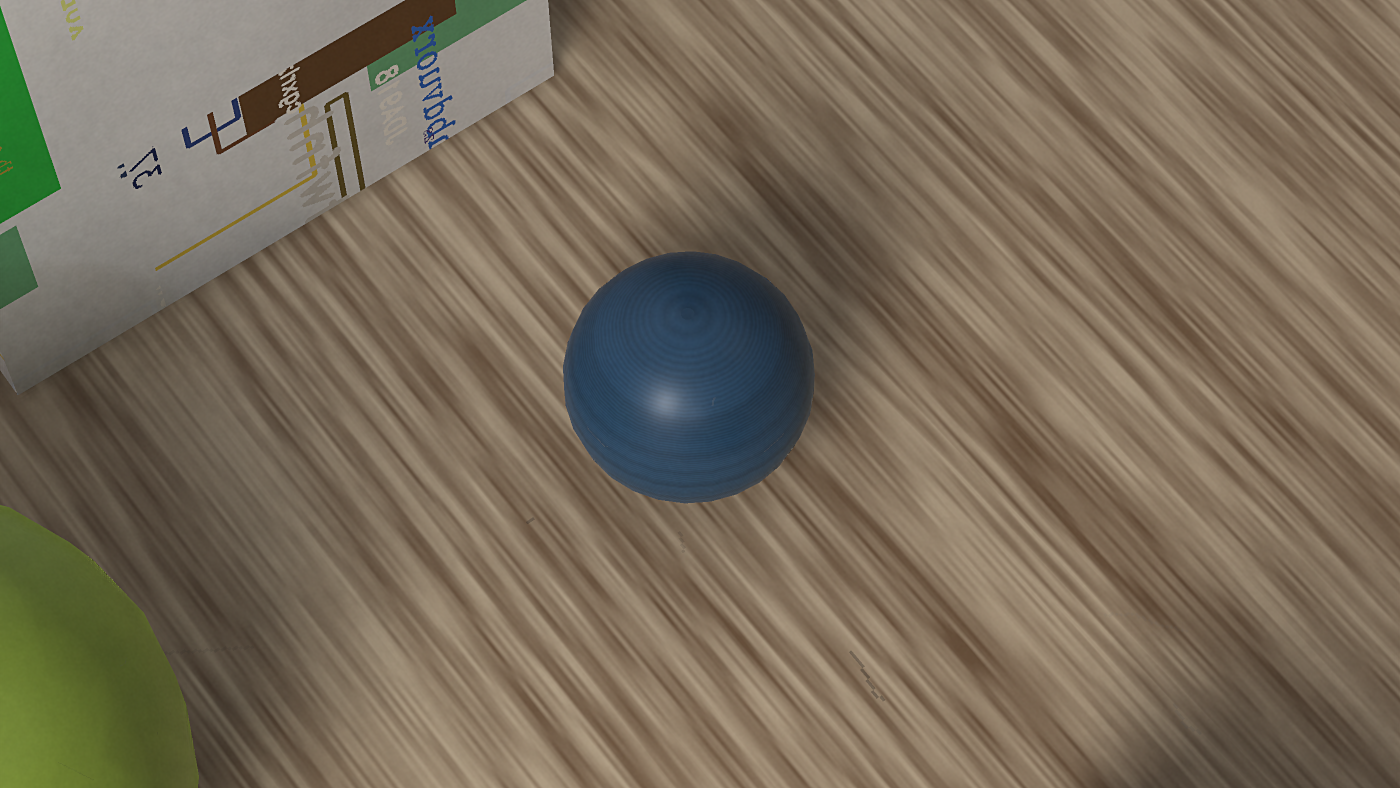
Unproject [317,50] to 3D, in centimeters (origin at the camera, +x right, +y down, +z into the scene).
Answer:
(-5.1, -4.6, 43.1)

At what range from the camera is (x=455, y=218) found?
46.3 centimetres

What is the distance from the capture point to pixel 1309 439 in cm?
44.4

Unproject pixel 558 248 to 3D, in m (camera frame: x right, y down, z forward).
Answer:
(-0.020, -0.021, 0.460)

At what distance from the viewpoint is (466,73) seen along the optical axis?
1.503ft

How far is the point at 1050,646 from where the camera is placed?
42.9 centimetres

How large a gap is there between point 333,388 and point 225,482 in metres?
0.020

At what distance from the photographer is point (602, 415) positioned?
0.419 metres

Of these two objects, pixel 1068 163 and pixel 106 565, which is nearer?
pixel 106 565

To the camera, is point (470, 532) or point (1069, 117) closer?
point (470, 532)

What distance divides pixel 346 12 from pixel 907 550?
10.4 cm

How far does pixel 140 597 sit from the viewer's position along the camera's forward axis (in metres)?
0.434

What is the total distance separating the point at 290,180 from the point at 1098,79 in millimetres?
119

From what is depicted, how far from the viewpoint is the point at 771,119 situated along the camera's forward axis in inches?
18.52

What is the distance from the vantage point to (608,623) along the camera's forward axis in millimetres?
432

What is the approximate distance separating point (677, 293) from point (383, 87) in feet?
0.192
